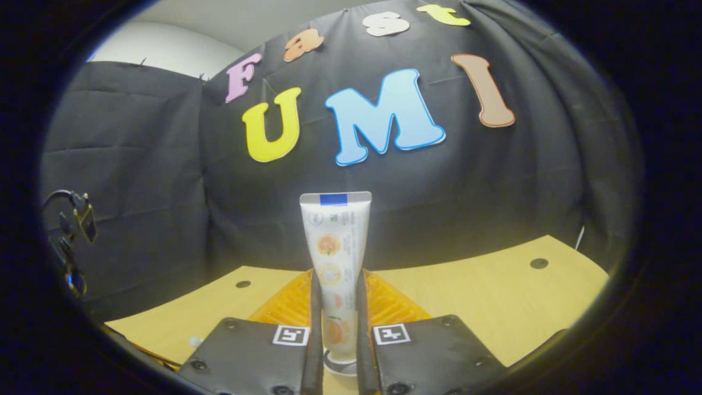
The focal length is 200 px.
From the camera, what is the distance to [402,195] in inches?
22.36

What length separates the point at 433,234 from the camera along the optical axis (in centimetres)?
54.4

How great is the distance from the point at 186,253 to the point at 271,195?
22.38 inches

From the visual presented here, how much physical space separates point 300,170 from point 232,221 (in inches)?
19.82

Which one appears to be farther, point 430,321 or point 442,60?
point 442,60

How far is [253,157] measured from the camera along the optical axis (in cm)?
76.9

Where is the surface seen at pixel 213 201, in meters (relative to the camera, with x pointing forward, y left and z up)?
(0.906, 0.751, -0.028)

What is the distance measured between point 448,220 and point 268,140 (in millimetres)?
737

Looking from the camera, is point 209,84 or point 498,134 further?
point 209,84

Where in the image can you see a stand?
[89, 223]

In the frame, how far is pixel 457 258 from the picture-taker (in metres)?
0.522

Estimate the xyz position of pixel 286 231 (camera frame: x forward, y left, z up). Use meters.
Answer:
(0.732, 0.249, -0.148)

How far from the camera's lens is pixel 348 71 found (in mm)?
596

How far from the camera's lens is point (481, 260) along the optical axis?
432 mm

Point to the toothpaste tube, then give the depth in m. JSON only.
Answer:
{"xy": [335, 243], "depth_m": 0.119}

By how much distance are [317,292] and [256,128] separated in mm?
856

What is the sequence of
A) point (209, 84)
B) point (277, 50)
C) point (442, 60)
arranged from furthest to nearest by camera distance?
point (209, 84)
point (277, 50)
point (442, 60)

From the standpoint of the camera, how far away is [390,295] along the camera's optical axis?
105 millimetres

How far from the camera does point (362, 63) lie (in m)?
0.574
